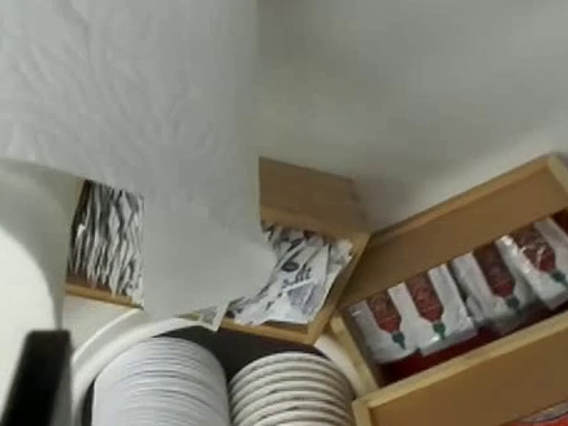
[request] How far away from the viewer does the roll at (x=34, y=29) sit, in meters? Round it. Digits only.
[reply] 0.25
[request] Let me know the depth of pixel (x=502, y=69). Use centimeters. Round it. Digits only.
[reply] 58
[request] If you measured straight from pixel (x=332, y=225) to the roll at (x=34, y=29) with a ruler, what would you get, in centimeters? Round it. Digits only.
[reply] 33
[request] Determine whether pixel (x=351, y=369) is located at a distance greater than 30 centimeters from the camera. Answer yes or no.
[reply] Yes.
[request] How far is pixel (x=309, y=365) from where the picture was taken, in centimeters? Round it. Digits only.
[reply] 65
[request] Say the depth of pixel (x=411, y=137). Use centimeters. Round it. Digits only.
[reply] 60
